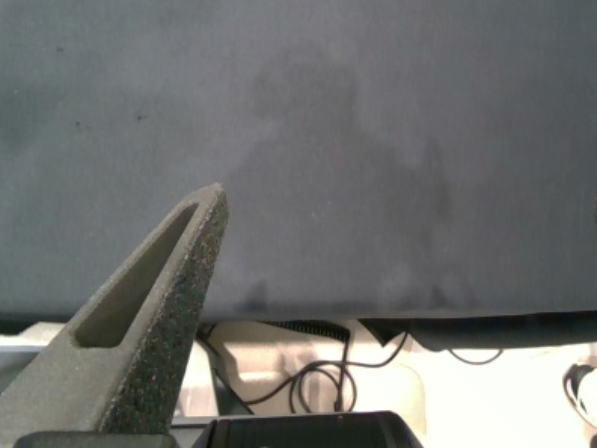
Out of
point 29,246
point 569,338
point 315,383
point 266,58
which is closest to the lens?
point 29,246

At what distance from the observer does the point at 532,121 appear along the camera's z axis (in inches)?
11.90

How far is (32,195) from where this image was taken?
28.2 cm

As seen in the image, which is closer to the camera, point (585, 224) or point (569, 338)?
point (585, 224)

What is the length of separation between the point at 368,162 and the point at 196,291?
0.665 ft

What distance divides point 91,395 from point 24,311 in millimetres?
228

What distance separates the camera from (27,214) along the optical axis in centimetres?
28.0

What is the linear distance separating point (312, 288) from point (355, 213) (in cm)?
5.1

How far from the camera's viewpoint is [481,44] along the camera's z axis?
30.9 centimetres

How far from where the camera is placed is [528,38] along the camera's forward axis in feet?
1.021

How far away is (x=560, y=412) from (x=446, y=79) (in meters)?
1.029

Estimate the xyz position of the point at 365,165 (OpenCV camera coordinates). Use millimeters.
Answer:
(41, -36, 294)

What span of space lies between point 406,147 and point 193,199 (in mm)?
204

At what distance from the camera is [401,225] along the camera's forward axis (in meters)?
0.289

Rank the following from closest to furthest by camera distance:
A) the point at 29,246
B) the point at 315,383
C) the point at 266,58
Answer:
1. the point at 29,246
2. the point at 266,58
3. the point at 315,383

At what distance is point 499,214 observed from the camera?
0.292 meters

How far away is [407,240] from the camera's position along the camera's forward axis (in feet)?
0.944

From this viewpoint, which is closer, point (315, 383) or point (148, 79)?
point (148, 79)

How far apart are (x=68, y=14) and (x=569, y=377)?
1162 millimetres

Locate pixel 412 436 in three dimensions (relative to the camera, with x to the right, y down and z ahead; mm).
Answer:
(43, 80, 180)

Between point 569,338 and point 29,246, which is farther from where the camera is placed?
point 569,338

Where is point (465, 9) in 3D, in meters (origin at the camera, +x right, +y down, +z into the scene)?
(0.111, -0.143, 0.312)

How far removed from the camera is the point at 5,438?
6.8 cm
